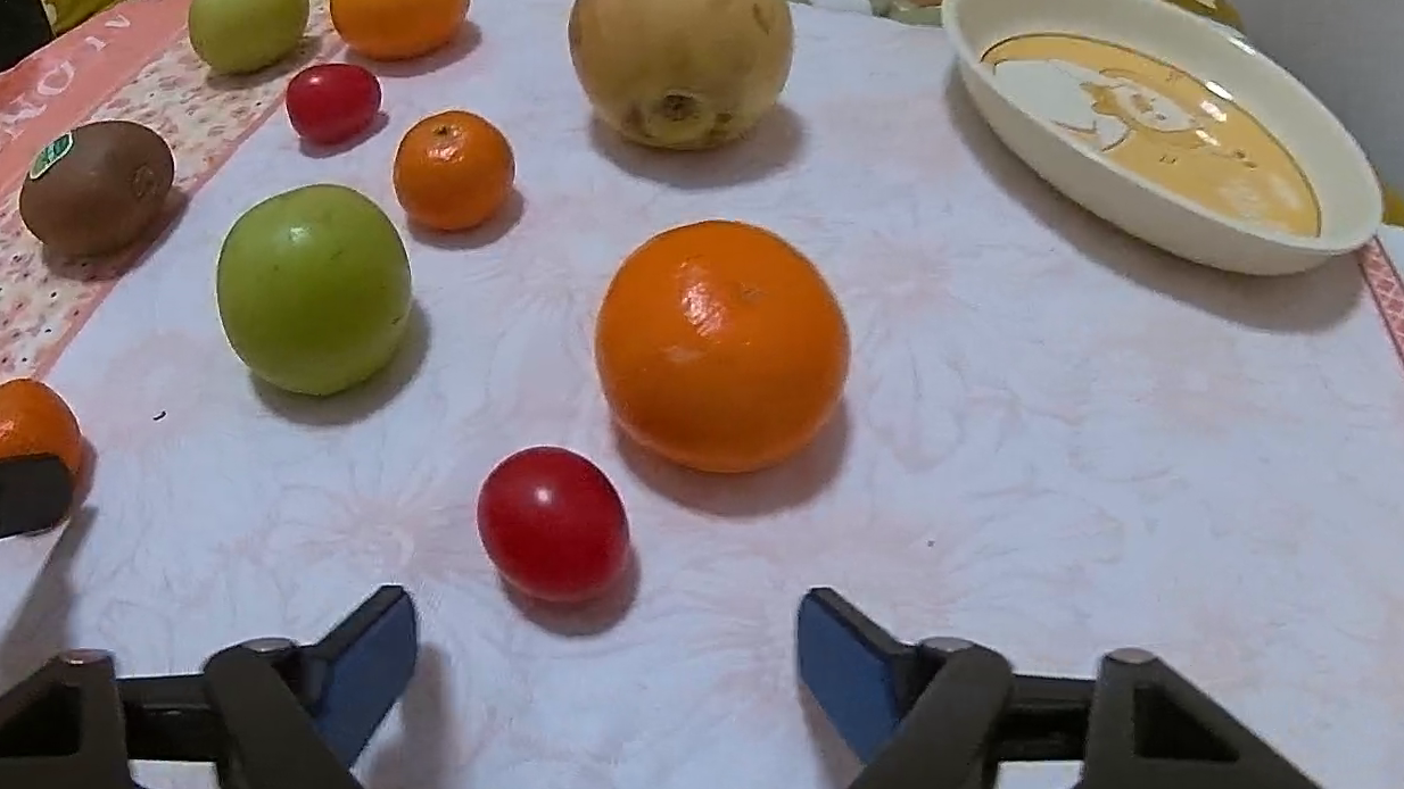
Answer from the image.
Prompt: To line the bigger green apple at pixel <314, 279> up horizontally with the large orange at pixel <718, 325> in the image, which way should it not slide, right or left? Return JSON.
Response: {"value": "left"}

Prompt: With the camera looking straight north, which compass direction, west or east, leads from the large orange at pixel <718, 325> toward the brown kiwi at pixel <99, 187>? Return JSON.
Response: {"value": "west"}

Prompt: In the camera's view, which way would the brown kiwi at pixel <99, 187> need to slide to line up with the bigger green apple at pixel <314, 279>: left or right? Return JSON.
Response: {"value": "right"}

